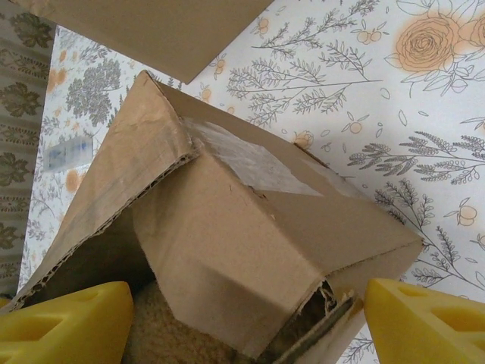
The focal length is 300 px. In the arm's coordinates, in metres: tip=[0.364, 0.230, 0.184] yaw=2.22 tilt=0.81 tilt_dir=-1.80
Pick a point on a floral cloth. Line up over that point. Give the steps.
Floral cloth: at (369, 83)
Spot straight below the gripper: (250, 294)
Error right in the picture ≈ 0.015 m
Error up in the picture ≈ 0.137 m
Picture right, in the arm's axes = (cos(yaw), sin(yaw)) = (cos(2.22), sin(2.22)) = (-0.605, 0.797)
Picture up, in the arm's axes = (-sin(yaw), cos(yaw)) = (-0.797, -0.605)
Move = error right × picture right + error up × picture up = 0.015 × (-0.605, 0.797) + 0.137 × (-0.797, -0.605) = (-0.118, -0.071) m
New position = tip + move = (0.364, 0.230) + (-0.118, -0.071) = (0.246, 0.159) m
Distance to move = √((-0.118)² + (-0.071)²) = 0.138 m
Lined up to begin with (within 0.02 m)? 0.138 ≥ 0.02, so no
